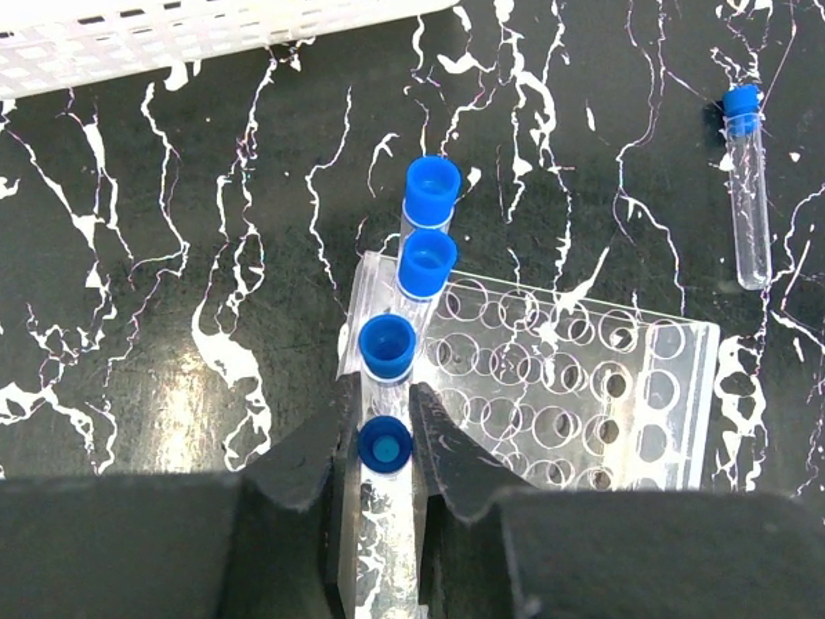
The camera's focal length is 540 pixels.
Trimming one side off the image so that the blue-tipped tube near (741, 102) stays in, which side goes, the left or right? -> left
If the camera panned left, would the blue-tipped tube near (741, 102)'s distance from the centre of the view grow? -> yes
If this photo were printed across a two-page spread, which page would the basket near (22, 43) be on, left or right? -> left
